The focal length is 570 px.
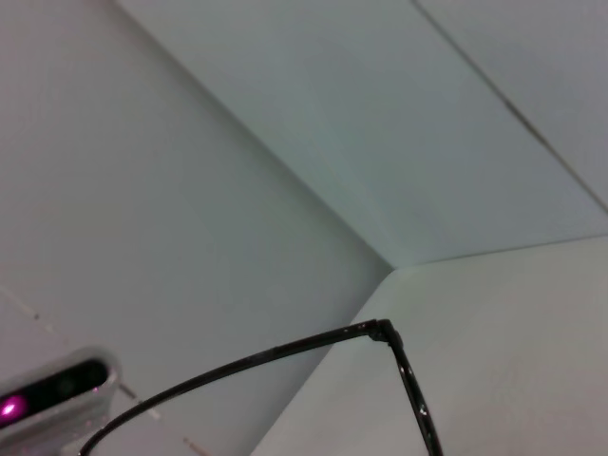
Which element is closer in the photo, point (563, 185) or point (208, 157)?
point (563, 185)

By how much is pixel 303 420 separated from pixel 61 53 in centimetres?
57.0

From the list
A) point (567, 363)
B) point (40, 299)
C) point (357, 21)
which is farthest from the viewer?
point (40, 299)

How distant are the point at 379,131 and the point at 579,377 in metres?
0.348

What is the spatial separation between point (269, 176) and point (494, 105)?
388mm

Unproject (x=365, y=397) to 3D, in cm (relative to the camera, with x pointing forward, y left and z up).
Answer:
(69.2, -6.6, -20.1)

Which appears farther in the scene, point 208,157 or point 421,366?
point 208,157

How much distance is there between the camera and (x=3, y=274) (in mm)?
694

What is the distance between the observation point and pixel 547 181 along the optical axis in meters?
0.570

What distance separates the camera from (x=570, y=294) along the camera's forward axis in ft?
1.766

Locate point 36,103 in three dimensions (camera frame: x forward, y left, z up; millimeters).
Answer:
(723, 341, 158)

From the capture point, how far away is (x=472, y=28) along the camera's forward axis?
0.477m

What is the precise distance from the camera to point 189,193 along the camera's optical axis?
0.793 meters

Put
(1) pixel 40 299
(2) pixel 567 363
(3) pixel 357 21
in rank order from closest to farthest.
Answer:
1. (2) pixel 567 363
2. (3) pixel 357 21
3. (1) pixel 40 299

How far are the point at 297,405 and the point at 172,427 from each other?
175mm

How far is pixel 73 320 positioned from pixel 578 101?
1.988 ft

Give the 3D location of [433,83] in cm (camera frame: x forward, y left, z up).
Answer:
(56.7, -12.1, 14.4)

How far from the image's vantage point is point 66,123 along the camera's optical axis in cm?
73.7

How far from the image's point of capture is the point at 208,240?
0.796 meters

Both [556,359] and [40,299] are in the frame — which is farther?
[40,299]

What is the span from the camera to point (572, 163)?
20.71 inches

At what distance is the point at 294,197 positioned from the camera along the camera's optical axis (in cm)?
85.5

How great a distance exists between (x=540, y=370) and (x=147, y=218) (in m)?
0.511
